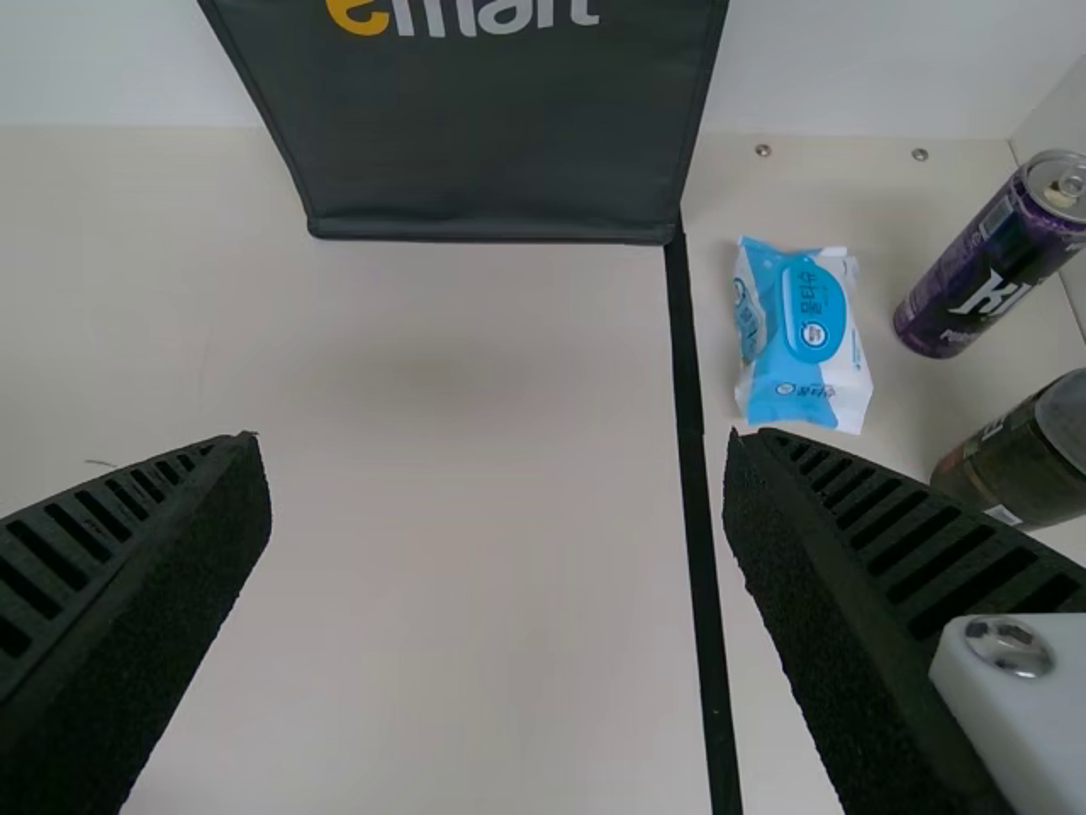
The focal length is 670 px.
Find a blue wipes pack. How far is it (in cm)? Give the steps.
Location: (805, 372)
Opposite edges: (801, 251), (803, 421)
Size in the image = sqrt((803 - 801)^2 + (421 - 251)^2) = 170 px
True size: about 12.1 cm
Depth = focal length * true size / size in the image = 670 * 12.1 / 170 = 47.7 cm
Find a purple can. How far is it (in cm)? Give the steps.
Location: (1027, 233)
Opposite edges: (970, 223), (1029, 289)
Size in the image = sqrt((1029 - 970)^2 + (289 - 223)^2) = 89 px
True size: about 5.5 cm
Depth = focal length * true size / size in the image = 670 * 5.5 / 89 = 41.4 cm
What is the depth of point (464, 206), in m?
0.513
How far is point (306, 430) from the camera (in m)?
0.469
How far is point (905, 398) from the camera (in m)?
0.489
